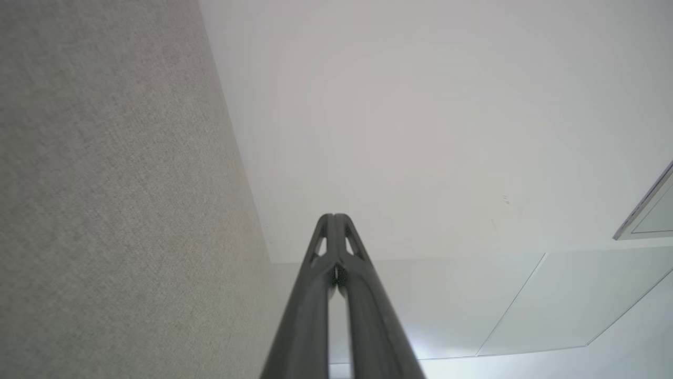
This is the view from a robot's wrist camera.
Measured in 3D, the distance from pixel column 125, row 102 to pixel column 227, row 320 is 241 millimetres.
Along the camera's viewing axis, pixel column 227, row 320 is 286 millimetres out.
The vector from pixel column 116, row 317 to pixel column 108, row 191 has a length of 79 millimetres.
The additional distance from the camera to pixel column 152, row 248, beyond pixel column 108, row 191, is 32 millimetres.
